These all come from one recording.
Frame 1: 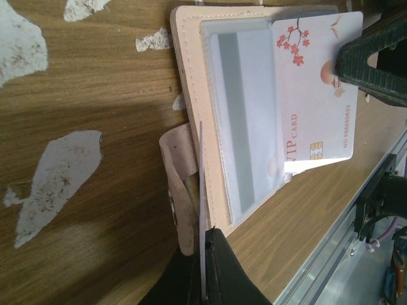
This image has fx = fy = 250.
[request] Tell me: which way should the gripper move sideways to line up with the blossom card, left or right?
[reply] Right.
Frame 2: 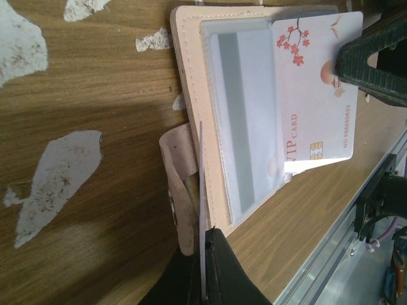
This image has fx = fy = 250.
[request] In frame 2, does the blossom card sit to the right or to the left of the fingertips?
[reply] Right.
